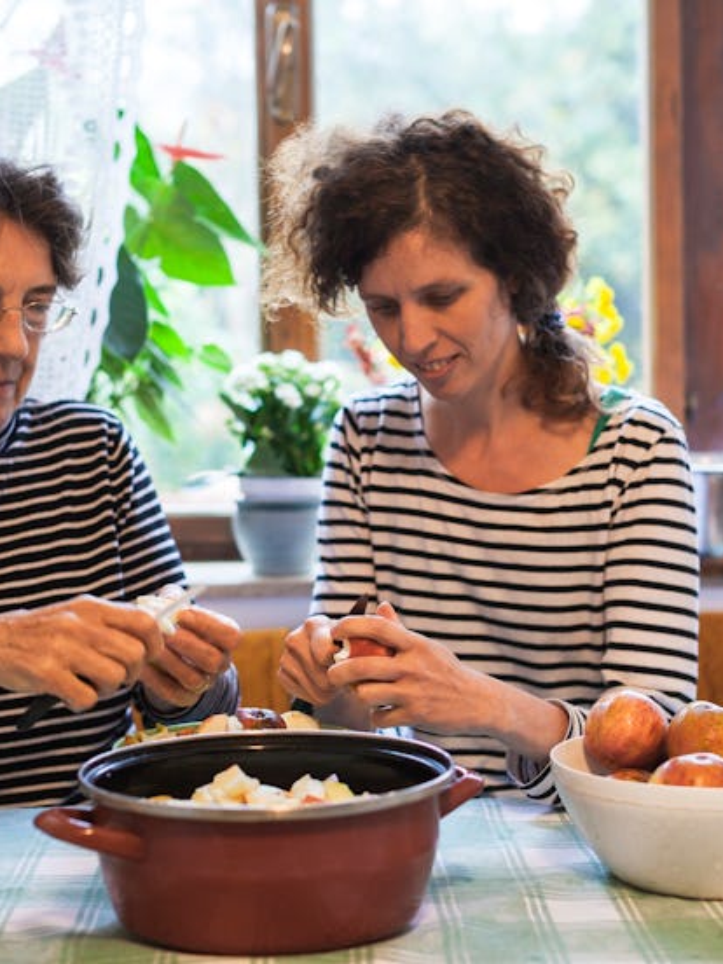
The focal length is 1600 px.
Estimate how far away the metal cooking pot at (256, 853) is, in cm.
109.7
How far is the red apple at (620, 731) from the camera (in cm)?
128.8
